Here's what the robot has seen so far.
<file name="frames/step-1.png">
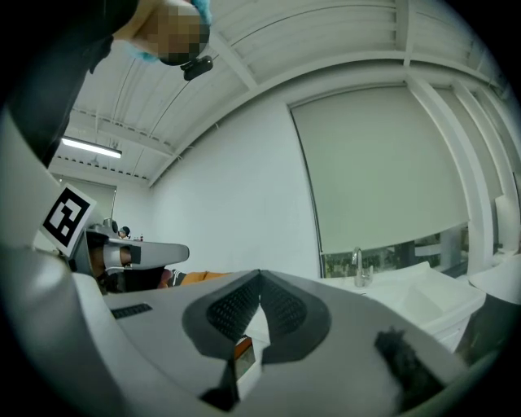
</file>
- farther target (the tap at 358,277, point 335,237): Point 335,237
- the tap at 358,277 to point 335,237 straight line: 34.7 centimeters
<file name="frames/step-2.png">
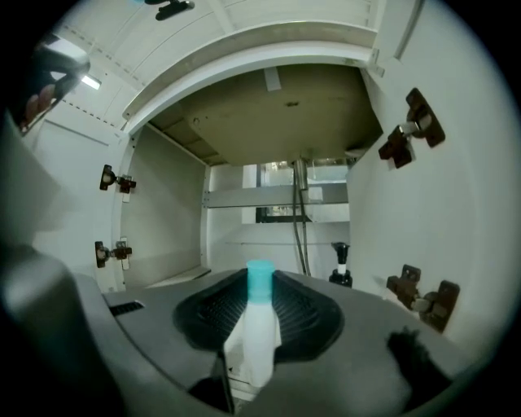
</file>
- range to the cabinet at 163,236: 35.7 centimeters
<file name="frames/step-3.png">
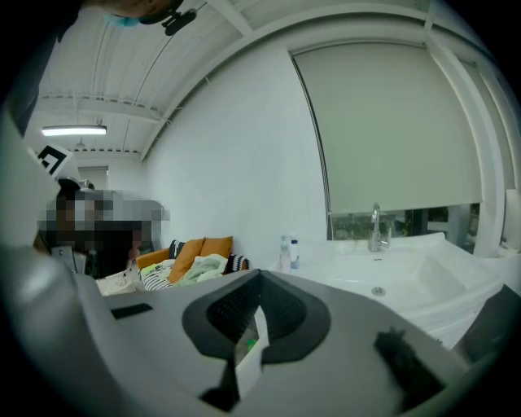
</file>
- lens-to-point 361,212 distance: 68.3 centimeters
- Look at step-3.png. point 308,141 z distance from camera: 65.1 centimeters
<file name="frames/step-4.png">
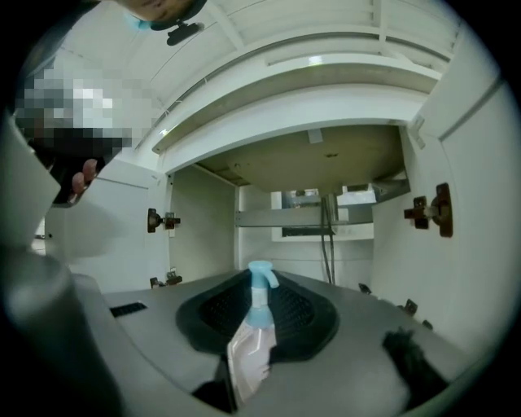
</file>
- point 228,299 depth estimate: 7.3 centimeters
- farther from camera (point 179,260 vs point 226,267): Point 226,267
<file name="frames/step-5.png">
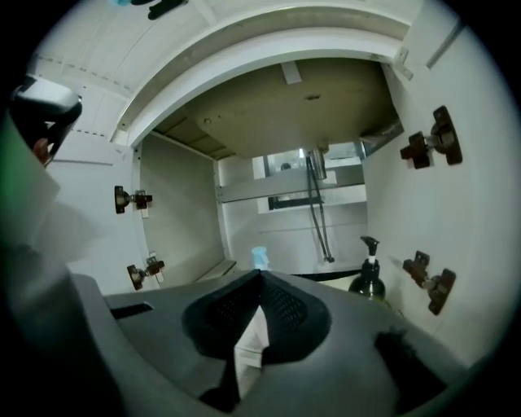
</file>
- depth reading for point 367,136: 24.4 centimeters
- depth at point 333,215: 50.0 centimeters
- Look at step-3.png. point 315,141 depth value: 63.3 centimeters
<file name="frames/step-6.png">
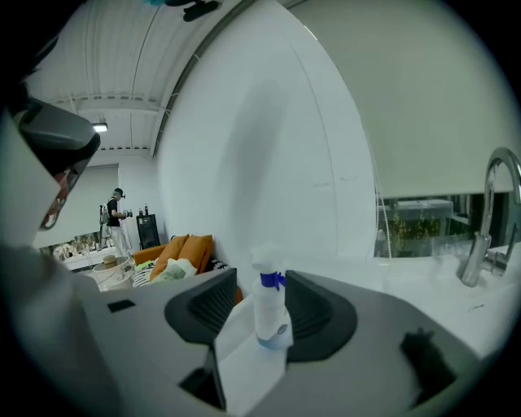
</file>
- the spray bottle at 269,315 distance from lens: 12.6 centimeters
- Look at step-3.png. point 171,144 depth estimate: 152.3 centimeters
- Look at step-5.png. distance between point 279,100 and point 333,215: 48.5 centimeters
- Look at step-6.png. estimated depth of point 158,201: 253.8 centimeters
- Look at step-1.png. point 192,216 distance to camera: 148.2 centimeters
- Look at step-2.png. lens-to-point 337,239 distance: 47.1 centimeters
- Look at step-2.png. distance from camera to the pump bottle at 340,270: 10.7 centimeters
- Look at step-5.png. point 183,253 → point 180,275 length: 7.2 centimeters
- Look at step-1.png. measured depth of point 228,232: 112.6 centimeters
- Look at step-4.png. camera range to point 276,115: 16.7 centimeters
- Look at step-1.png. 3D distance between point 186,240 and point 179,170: 132.2 centimeters
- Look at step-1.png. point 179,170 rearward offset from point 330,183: 103.5 centimeters
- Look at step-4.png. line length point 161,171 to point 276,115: 34.8 centimeters
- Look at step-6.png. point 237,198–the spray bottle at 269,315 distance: 43.0 centimeters
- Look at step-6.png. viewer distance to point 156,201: 249.9 centimeters
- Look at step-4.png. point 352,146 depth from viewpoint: 18.5 centimeters
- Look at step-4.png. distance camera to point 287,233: 60.2 centimeters
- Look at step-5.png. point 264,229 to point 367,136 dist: 54.5 centimeters
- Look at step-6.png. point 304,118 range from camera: 28.6 centimeters
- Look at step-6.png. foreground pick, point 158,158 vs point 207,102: Point 207,102
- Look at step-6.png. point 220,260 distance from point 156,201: 307.4 centimeters
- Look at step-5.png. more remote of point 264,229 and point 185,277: Point 264,229
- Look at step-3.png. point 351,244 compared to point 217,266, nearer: Point 351,244
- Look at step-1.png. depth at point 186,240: 148.8 centimeters
